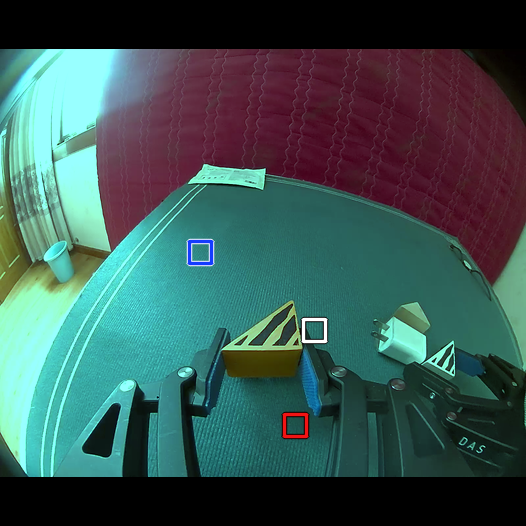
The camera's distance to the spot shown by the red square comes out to 10 centimeters.
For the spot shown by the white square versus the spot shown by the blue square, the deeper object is the spot shown by the blue square.
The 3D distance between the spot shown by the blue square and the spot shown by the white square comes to 14 centimeters.
